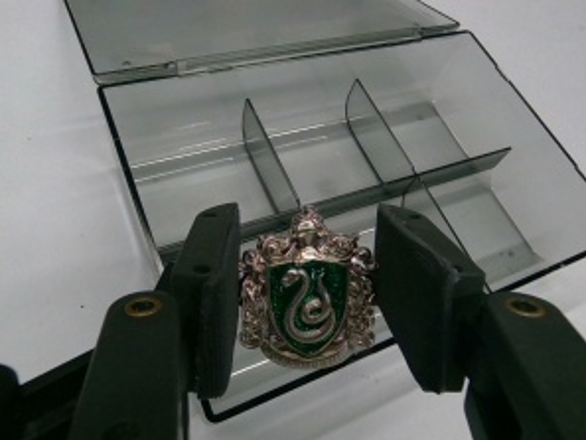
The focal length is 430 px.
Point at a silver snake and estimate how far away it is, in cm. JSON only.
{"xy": [316, 310], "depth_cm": 9.1}
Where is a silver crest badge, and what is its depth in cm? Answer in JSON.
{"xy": [304, 287], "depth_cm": 9.0}
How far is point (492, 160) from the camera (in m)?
0.210
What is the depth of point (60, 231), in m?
0.174
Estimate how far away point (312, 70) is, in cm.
23.9
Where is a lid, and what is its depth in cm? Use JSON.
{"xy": [148, 38], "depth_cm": 19.4}
